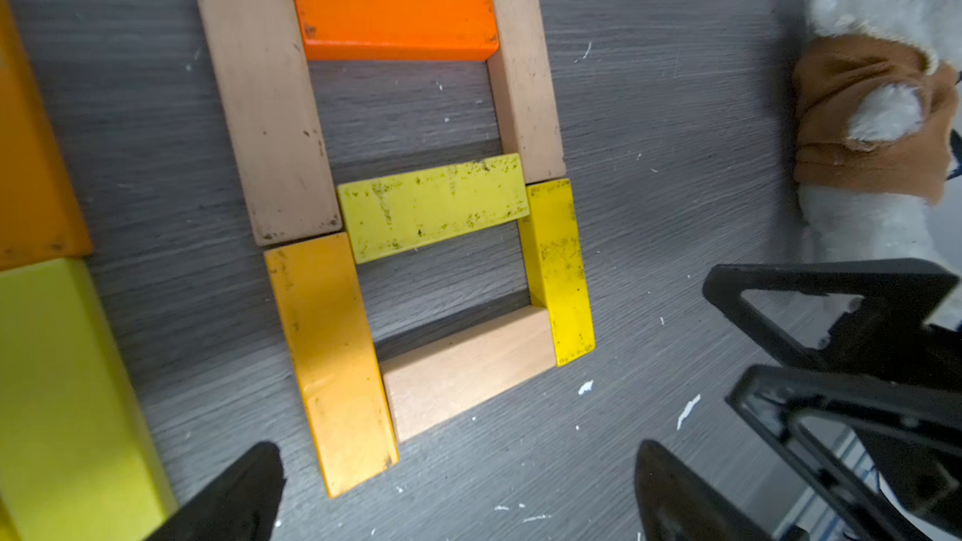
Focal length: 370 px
Q: Give me the in-plane correction for aiming the gripper at the orange-yellow block near (375, 14).
A: 2.9 cm left and 10.3 cm up
Q: Where's the wide tan plank near (248, 12) relative to the claw, left or right?
A: left
Q: Exercise: find the lateral displacement from the fingertips to the yellow stub near (412, 210).
A: 1.5 cm left
Q: How far does the TCP still need to travel forward to reach the level of the orange-yellow block near (375, 14)?
A: 10.7 cm
Q: Along the approach direction, how far must the gripper still advance to reach the wide tan plank near (248, 12)?
A: 8.2 cm
